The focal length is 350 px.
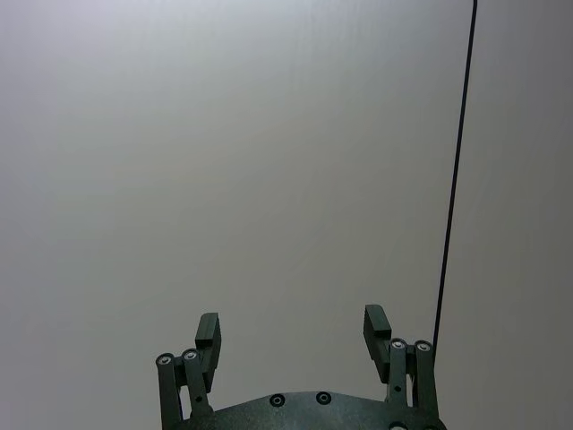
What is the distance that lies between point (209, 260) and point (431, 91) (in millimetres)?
316

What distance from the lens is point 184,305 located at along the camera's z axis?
1.398ft

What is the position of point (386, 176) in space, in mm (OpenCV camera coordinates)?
(112, -43, 384)

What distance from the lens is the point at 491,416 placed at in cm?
34.1

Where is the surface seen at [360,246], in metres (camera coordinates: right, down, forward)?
(0.083, 0.034, 0.384)

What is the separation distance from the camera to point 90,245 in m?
0.463

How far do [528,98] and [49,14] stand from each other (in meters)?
0.640

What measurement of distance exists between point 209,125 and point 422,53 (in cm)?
26.1

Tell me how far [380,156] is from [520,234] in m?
0.158

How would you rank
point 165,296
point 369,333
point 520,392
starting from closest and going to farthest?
point 369,333, point 520,392, point 165,296

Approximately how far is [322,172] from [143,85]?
0.891 ft

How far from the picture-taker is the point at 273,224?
40.9 cm

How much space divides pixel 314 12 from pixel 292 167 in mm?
191

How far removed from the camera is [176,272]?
1.418ft

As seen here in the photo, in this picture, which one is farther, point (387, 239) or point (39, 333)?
point (39, 333)

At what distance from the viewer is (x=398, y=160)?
15.02 inches

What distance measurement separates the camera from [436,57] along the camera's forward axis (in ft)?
1.255

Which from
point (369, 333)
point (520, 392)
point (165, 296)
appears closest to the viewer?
point (369, 333)

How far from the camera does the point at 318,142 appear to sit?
0.404m

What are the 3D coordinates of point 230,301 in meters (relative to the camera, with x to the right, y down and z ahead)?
(-0.062, 0.101, 0.413)

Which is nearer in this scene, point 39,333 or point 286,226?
point 286,226

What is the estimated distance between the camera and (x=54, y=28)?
1.678 feet

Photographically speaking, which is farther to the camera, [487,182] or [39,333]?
[39,333]
